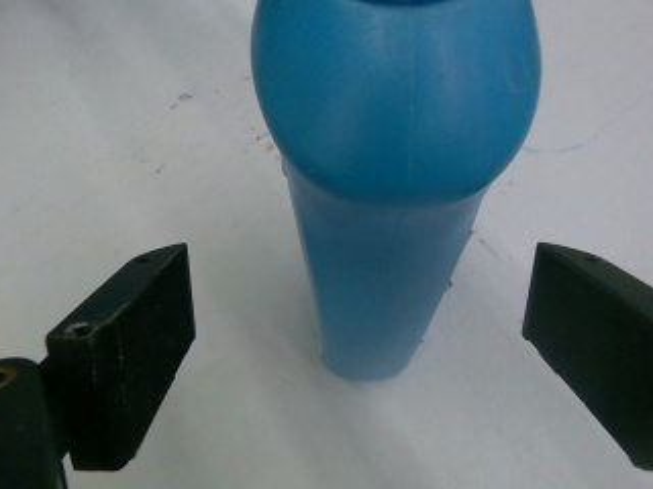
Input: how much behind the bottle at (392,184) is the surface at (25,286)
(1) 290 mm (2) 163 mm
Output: 2
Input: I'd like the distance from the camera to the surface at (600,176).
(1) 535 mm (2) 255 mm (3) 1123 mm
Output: 2
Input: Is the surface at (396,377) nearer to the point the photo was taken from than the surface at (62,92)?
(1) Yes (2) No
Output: 1
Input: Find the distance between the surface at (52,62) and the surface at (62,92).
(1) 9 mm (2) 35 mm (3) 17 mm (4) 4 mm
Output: 2
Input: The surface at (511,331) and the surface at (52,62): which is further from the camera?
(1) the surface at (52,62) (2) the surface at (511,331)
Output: 1
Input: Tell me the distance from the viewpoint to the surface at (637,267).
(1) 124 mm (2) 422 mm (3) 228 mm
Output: 3
